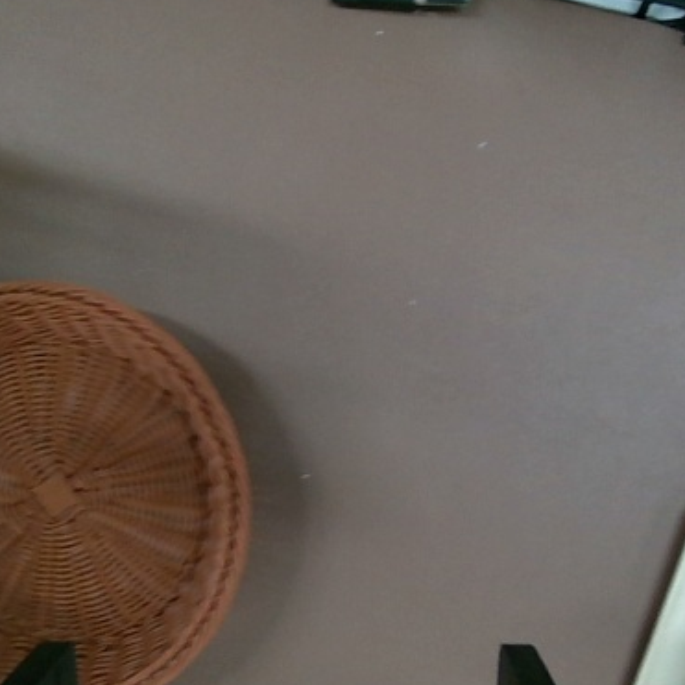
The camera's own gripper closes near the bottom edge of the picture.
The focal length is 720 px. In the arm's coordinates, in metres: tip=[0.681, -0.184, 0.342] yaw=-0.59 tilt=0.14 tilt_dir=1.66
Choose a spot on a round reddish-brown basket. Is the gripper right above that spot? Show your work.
Round reddish-brown basket: at (36, 484)
Where the gripper would land: (371, 473)
Error right in the image ≈ -0.236 m
Error up in the image ≈ -0.007 m
Image right, in the arm's axes = (cos(yaw), sin(yaw)) = (cos(-0.59), sin(-0.59)) = (0.831, -0.556)
Image up, in the arm's axes = (-sin(yaw), cos(yaw)) = (0.556, 0.831)
Move = error right × image right + error up × image up = -0.236 × (0.831, -0.556) + (-0.007) × (0.556, 0.831) = (-0.200, 0.125) m
Goal = tip + move = (0.681, -0.184) + (-0.200, 0.125) = (0.481, -0.059) m
Length of the move = √((-0.200)² + 0.125²) = 0.236 m
Lined up (within 0.02 m)? 0.236 ≥ 0.02, so no
